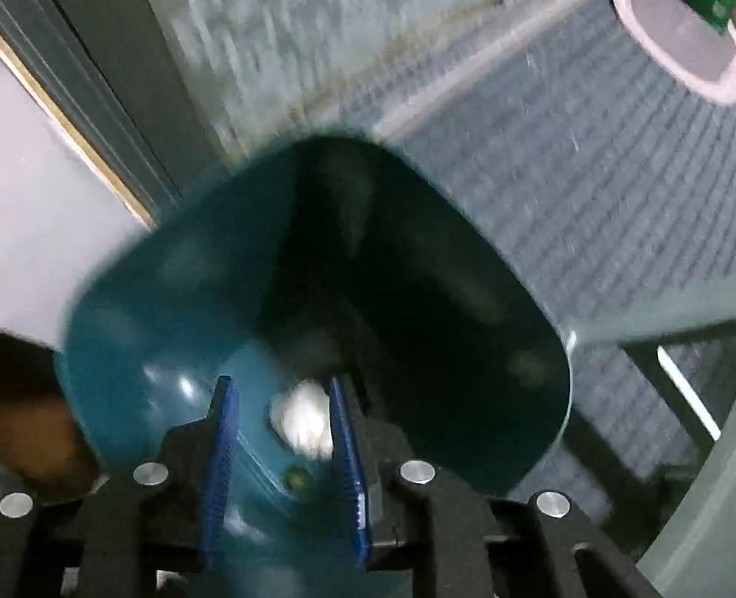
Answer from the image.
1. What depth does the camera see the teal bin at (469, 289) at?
27.4 centimeters.
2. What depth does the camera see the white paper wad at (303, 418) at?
44.6 centimeters.
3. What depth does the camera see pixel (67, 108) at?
18.6 centimeters.
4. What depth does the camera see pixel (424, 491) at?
7.7 centimeters.
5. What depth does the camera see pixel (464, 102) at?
59.4 centimeters.
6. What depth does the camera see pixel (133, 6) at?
18.5 centimeters.
